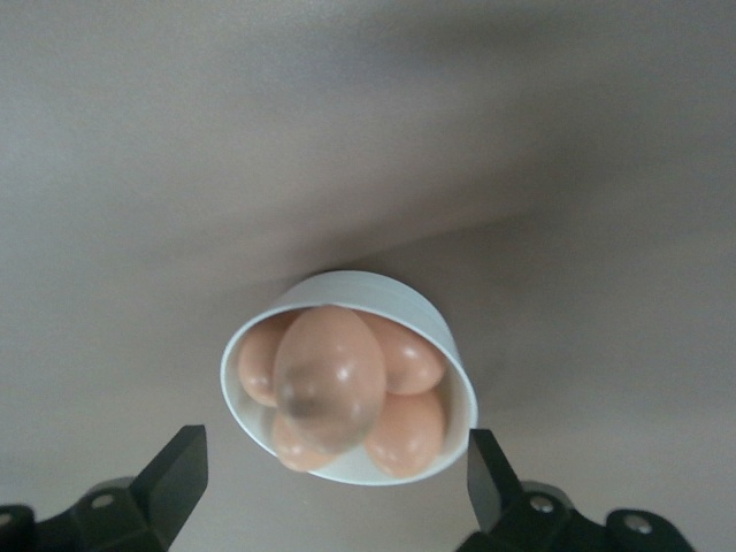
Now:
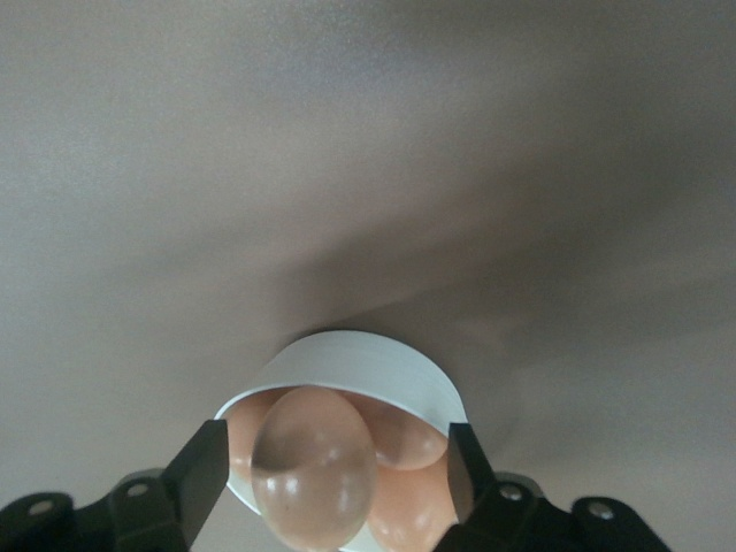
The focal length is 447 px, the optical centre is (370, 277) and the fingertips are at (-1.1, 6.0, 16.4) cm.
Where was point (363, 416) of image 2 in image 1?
[376, 336]
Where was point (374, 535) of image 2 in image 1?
[369, 454]
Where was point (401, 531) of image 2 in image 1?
[395, 453]
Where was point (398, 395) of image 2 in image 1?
[406, 317]
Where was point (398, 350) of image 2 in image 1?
[402, 287]
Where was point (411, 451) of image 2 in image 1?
[409, 378]
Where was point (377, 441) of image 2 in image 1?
[387, 358]
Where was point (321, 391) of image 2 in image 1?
[340, 310]
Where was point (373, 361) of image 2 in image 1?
[381, 292]
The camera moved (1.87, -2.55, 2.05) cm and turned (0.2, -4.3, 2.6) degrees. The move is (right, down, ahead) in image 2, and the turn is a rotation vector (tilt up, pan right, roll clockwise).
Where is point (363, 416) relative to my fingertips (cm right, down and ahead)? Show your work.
Same point in image 1: (376, 336)
Lens distortion: small
Without the rotation = (376, 336) rotated by (-0.2, 4.3, -2.6) degrees = (412, 337)
Shift in y = 337 - 416 = -79 px
Pixels from centre = 337 - 277 = 60 px
Depth = (focal length * move down - pixels from centre * move ahead) / shift = (447 * (-2.55) - 60 * 2.05) / (-79) = (-1139.85 - 123) / (-79) = -1262.85 / (-79) = 16.0 cm
Right of the camera = (x - centre x) * depth / focal length = (363 - 370) * 16.0 / 447 = -0.3 cm
Down from the camera = (y - centre y) * depth / focal length = (416 - 277) * 16.0 / 447 = 5.0 cm
Offset = (right, down, depth) - fingertips = (-0.3, 5.0, 16.0) - (-1.1, 6.0, 16.4) = (0.8, -1.0, -0.4) cm
Would the fingertips close on that exact spot? maybe
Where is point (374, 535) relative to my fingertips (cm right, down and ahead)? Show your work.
Same point in image 1: (369, 454)
Lens distortion: small
Without the rotation = (369, 454) rotated by (-0.2, 4.3, -2.6) degrees = (411, 456)
Shift in y = 456 - 535 = -79 px
Pixels from centre = 456 - 277 = 179 px
Depth = (focal length * move down - pixels from centre * move ahead) / shift = (447 * (-2.55) - 179 * 2.05) / (-79) = (-1139.85 - 366.95) / (-79) = -1506.8 / (-79) = 19.1 cm
Right of the camera = (x - centre x) * depth / focal length = (374 - 370) * 19.1 / 447 = 0.2 cm
Down from the camera = (y - centre y) * depth / focal length = (535 - 277) * 19.1 / 447 = 11.0 cm
Offset = (right, down, depth) - fingertips = (0.2, 11.0, 19.1) - (-1.1, 6.0, 16.4) = (1.3, 5.0, 2.7) cm
Would the fingertips close on that exact spot? no
